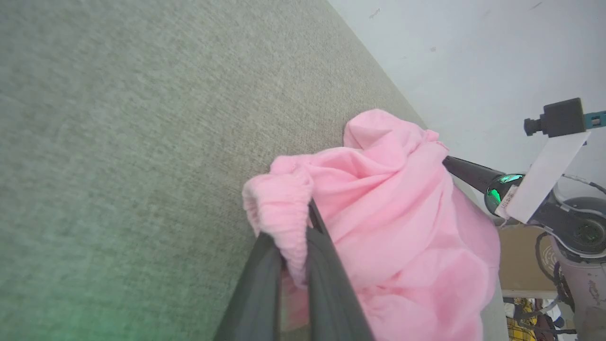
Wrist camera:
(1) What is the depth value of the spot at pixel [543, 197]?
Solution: 7.5 inches.
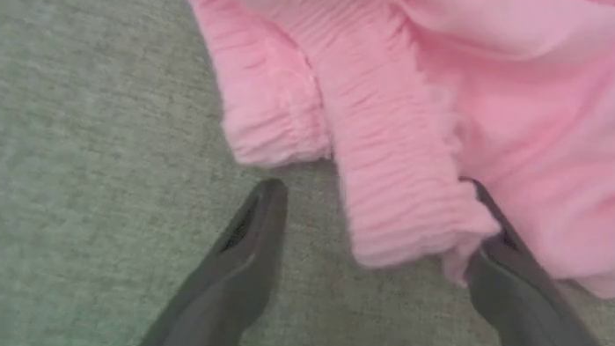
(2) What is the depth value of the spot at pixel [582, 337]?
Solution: 2.4 inches.
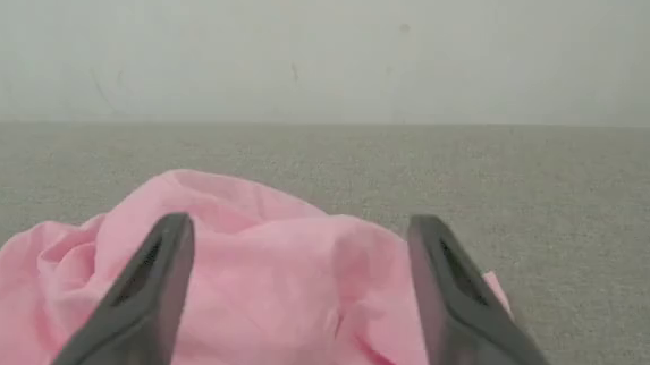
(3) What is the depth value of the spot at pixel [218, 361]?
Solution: 7.5 inches.
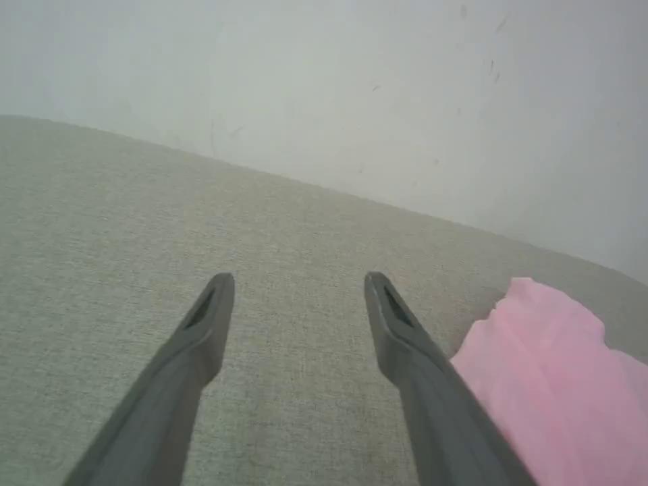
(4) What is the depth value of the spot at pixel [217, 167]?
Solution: 15.2 inches.
